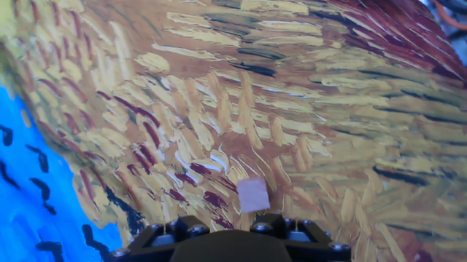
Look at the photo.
Looking at the picture, what's the actual width of the tiny pale tan cube?
=> 32 millimetres
In this picture, how far from the camera is the painted cloth?
=> 366 millimetres
Estimate depth: the tiny pale tan cube.
=> 342 millimetres
